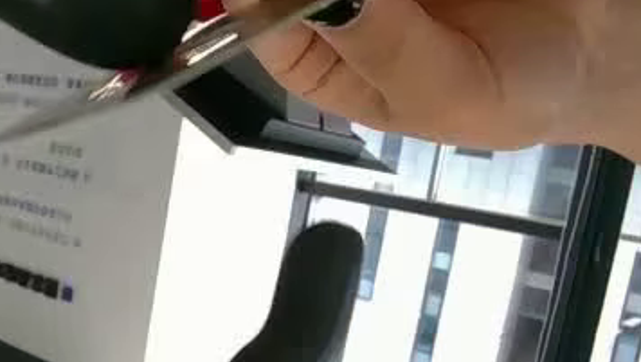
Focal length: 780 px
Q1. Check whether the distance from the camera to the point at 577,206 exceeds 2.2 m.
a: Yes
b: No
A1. a

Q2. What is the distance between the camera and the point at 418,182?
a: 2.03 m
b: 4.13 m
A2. b

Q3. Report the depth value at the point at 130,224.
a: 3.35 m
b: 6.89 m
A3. a

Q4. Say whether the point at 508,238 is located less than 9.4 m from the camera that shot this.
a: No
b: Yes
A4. b

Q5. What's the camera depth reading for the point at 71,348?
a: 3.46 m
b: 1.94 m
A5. a

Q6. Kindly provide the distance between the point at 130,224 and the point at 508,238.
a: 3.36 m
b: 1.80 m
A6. b

